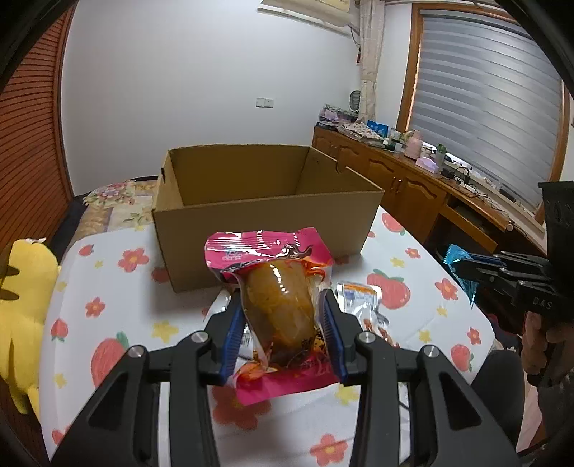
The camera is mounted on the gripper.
Operator: Depth to the pink snack pouch at (276, 287), please. Roughly is fine.
Robot: Approximately 0.10 m.
Operator: From the camera, how far is the spot at pixel (282, 290)? Roughly is fine.
Robot: Approximately 0.10 m.
Operator: Is there an open cardboard box in this image?
Robot: Yep.
